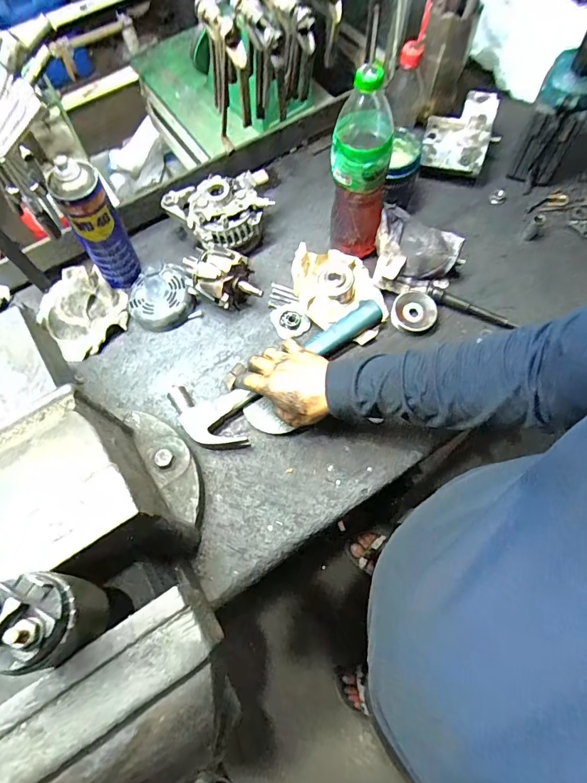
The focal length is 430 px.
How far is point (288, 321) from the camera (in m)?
0.67
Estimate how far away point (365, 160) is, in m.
0.56
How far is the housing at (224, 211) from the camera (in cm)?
68.6
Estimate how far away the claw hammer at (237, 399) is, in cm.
62.6
